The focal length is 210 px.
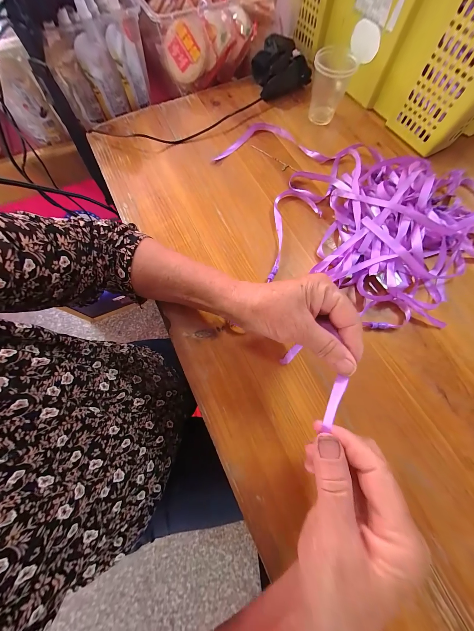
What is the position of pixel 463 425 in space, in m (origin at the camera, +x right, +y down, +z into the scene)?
(0.252, 0.123, 0.237)

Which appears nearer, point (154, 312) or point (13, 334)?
point (13, 334)

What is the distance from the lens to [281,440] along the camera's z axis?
236 mm

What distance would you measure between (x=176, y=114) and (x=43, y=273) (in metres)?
0.404

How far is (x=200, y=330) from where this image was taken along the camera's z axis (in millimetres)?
278

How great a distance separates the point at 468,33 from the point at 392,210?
23.1 centimetres

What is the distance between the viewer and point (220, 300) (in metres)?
0.199

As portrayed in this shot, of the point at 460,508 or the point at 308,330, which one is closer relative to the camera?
the point at 308,330

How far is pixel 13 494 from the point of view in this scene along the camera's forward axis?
16.3 cm

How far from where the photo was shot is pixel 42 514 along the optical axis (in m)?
0.178

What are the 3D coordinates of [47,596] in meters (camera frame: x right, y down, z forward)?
(-0.152, 0.226, 0.171)

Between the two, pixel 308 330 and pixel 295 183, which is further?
pixel 295 183

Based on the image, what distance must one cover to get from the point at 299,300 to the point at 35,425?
0.254 m

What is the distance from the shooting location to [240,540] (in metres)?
0.805

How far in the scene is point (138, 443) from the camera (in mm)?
283

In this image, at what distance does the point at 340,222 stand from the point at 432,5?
0.302 meters

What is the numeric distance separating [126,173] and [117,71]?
0.205 metres

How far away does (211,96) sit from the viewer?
423 mm

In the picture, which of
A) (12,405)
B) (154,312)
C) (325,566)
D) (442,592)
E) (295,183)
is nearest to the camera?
(325,566)

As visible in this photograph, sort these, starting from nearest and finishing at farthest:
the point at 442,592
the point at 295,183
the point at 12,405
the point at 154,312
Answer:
the point at 12,405
the point at 442,592
the point at 295,183
the point at 154,312

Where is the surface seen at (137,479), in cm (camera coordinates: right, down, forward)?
(-13.2, 22.0, 28.5)

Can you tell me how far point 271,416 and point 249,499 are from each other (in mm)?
85

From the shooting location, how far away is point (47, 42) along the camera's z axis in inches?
12.97
